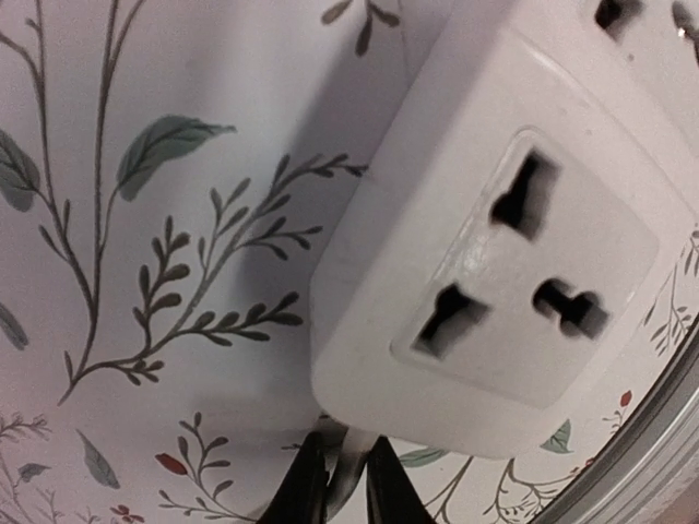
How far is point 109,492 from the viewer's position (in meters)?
0.102

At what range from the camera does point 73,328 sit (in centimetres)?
7.6

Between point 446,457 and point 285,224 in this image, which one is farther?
point 446,457

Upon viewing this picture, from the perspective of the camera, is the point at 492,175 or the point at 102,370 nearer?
the point at 492,175

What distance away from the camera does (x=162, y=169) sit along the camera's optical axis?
65mm

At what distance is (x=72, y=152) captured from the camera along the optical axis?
2.42 inches

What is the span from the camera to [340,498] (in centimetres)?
9.4

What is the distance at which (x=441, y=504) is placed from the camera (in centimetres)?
11.2

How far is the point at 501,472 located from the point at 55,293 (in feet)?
0.481

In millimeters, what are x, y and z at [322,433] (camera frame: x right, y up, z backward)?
(-6, -47, -92)

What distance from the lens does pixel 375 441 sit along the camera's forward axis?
8.5cm

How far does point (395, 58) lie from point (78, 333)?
96mm

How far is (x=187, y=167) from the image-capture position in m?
0.065

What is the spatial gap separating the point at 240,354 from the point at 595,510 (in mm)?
203

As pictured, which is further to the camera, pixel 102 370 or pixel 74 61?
pixel 102 370

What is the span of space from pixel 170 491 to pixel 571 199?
0.456 feet

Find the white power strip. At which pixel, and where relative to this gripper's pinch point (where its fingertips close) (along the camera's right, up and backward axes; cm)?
(481, 274), offset (1.7, 5.0, 4.8)

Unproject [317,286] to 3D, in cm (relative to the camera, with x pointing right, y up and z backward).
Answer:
(-0.5, -0.5, -6.8)
